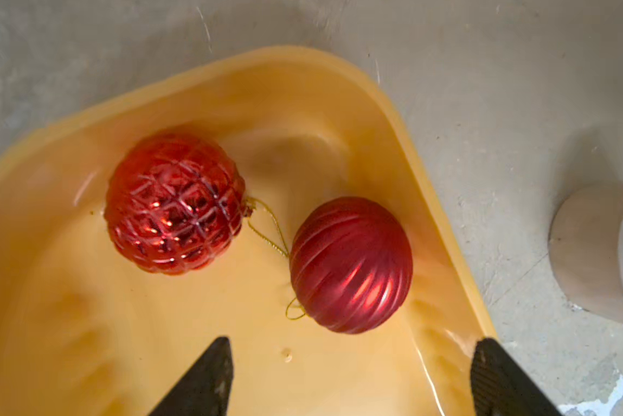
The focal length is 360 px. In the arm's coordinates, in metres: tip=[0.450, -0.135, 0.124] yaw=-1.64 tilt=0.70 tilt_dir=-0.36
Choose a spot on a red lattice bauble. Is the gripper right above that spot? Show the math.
Red lattice bauble: at (174, 211)
Spot straight below the gripper: (321, 313)
Offset right in the image ≈ -0.059 m
Offset up in the image ≈ 0.039 m
Image right, in the arm's axes = (cos(yaw), sin(yaw)) = (cos(-1.64), sin(-1.64)) = (-0.069, -0.998)
Image up, in the arm's axes = (-sin(yaw), cos(yaw)) = (0.998, -0.069)
Move = offset right × image right + offset up × image up = -0.059 × (-0.069, -0.998) + 0.039 × (0.998, -0.069) = (0.043, 0.056) m
Goal = tip + move = (0.450, -0.135) + (0.043, 0.056) = (0.493, -0.079) m
Distance to move = √(0.043² + 0.056²) = 0.071 m
Lined up (within 0.02 m)? 0.071 ≥ 0.02, so no
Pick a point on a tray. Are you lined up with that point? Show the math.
Tray: at (73, 336)
Spot straight below the gripper: (321, 313)
Offset right in the image ≈ -0.103 m
Offset up in the image ≈ -0.008 m
Image right, in the arm's axes = (cos(yaw), sin(yaw)) = (cos(-1.64), sin(-1.64)) = (-0.069, -0.998)
Image up, in the arm's axes = (-sin(yaw), cos(yaw)) = (0.998, -0.069)
Move = offset right × image right + offset up × image up = -0.103 × (-0.069, -0.998) + (-0.008) × (0.998, -0.069) = (-0.001, 0.103) m
Goal = tip + move = (0.450, -0.135) + (-0.001, 0.103) = (0.449, -0.032) m
Distance to move = √((-0.001)² + 0.103²) = 0.103 m
Lined up (within 0.02 m)? 0.103 ≥ 0.02, so no
